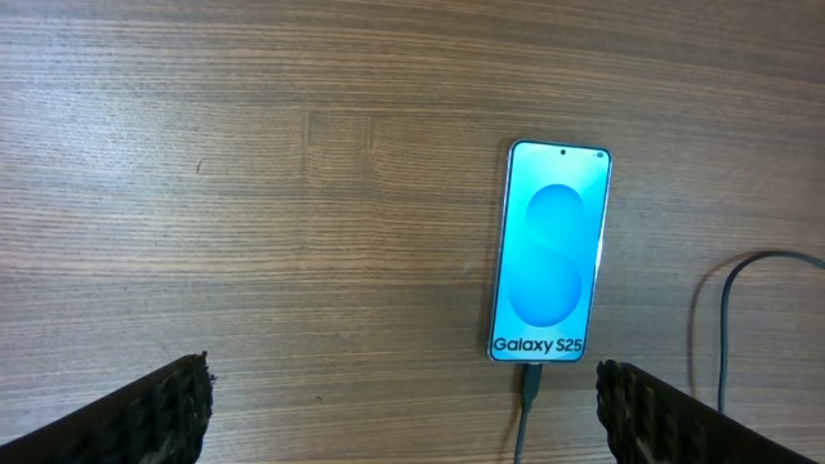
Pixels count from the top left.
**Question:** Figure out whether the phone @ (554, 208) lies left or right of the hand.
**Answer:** Right.

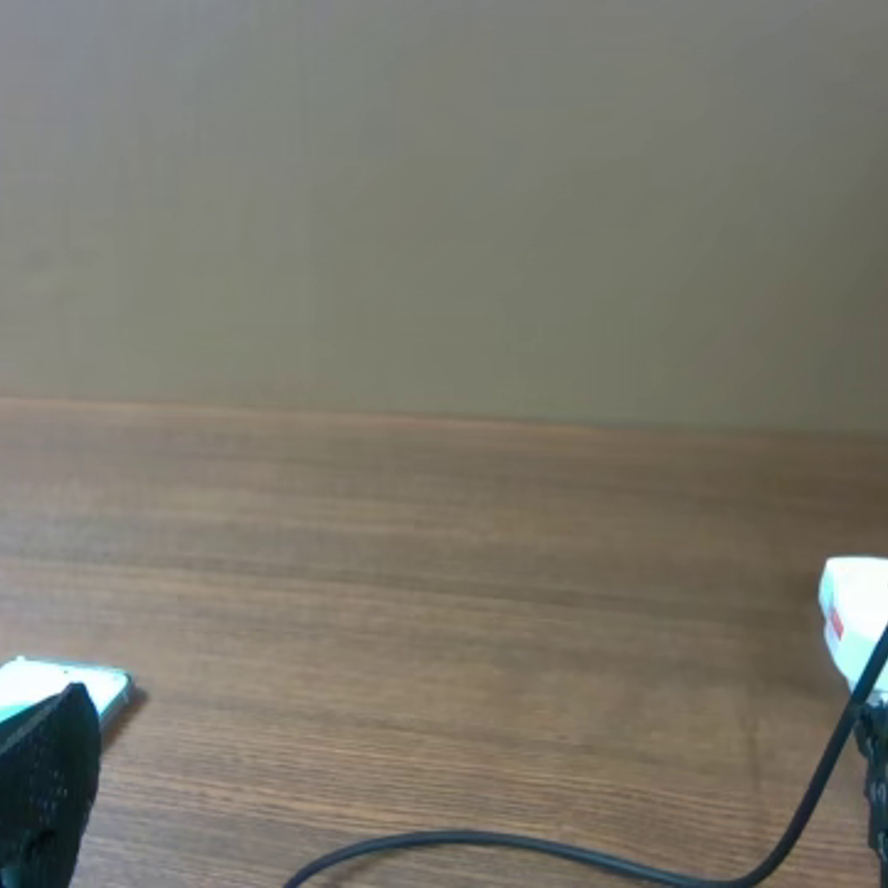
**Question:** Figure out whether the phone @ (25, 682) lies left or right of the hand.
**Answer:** Left.

